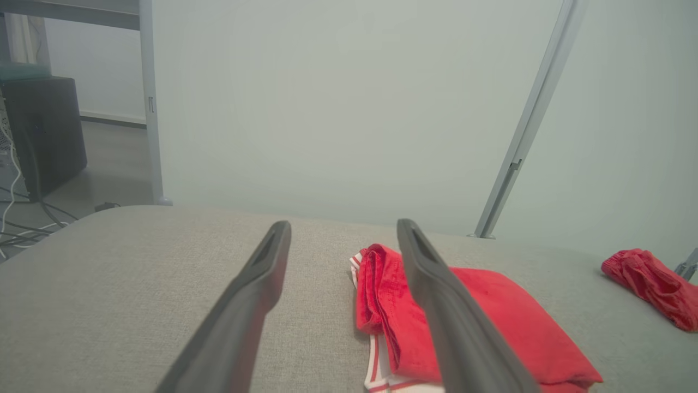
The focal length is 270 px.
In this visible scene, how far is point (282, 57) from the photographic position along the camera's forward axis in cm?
62.3

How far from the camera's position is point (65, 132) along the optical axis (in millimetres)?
1201

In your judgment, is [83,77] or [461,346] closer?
[461,346]

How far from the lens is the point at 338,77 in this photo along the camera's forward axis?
0.65 m

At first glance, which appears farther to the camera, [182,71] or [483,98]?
[483,98]

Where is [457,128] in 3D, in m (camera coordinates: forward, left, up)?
(0.737, -0.300, 0.224)

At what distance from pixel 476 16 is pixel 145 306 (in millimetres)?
839

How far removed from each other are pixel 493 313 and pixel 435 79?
0.61m

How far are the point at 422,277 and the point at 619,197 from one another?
1212 mm

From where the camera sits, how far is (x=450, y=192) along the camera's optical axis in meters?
0.82

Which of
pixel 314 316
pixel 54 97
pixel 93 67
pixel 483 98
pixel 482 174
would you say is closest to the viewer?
pixel 314 316

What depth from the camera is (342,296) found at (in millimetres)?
301

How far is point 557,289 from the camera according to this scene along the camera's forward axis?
15.56 inches

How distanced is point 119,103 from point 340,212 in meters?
2.71

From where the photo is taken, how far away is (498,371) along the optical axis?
0.05 meters

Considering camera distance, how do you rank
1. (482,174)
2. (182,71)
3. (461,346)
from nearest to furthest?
(461,346)
(182,71)
(482,174)

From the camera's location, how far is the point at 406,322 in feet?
0.79

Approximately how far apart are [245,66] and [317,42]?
17.9cm

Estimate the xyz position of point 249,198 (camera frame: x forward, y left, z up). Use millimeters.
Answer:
(757, 282, 31)

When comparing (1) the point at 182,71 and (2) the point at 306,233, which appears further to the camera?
(1) the point at 182,71

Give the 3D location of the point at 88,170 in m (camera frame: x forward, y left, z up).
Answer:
(1.429, 1.452, 0.218)

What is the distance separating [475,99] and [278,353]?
0.75 metres

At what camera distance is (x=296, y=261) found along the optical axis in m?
0.35
